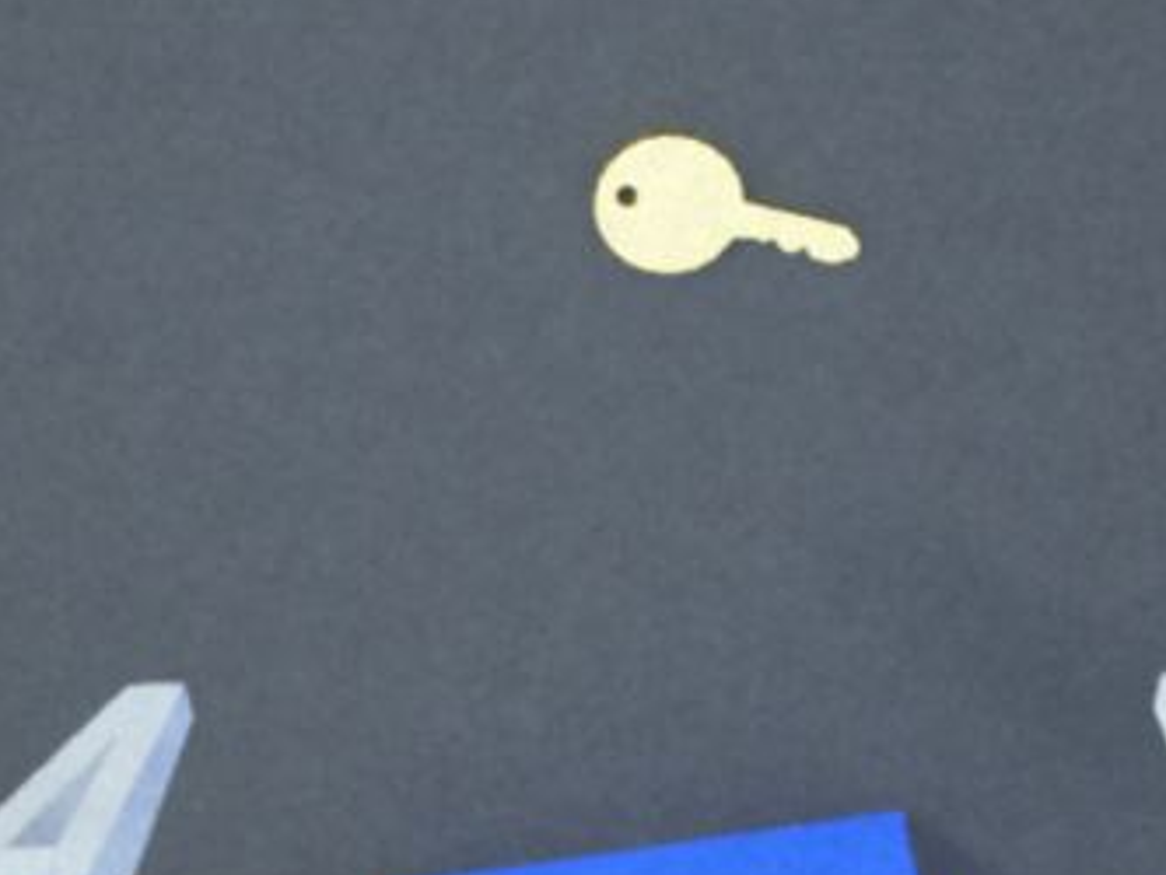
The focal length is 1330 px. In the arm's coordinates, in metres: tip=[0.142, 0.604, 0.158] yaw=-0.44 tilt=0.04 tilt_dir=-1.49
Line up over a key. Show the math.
Key: pixel (698, 208)
Going straight down, the gripper lands at: (649, 226)
Error right in the picture ≈ 0.007 m
Error up in the picture ≈ 0.003 m
Picture right, in the arm's axes = (cos(yaw), sin(yaw)) = (cos(-0.44), sin(-0.44)) = (0.905, -0.426)
Picture up, in the arm's axes = (-sin(yaw), cos(yaw)) = (0.426, 0.905)
Move = error right × picture right + error up × picture up = 0.007 × (0.905, -0.426) + 0.003 × (0.426, 0.905) = (0.008, 0.000) m
Target = tip + move = (0.142, 0.604) + (0.008, 0.000) = (0.150, 0.604) m
Distance to move = √(0.008² + 0.000²) = 0.008 m
Lined up to begin with (within 0.02 m)? 0.008 < 0.02, so yes
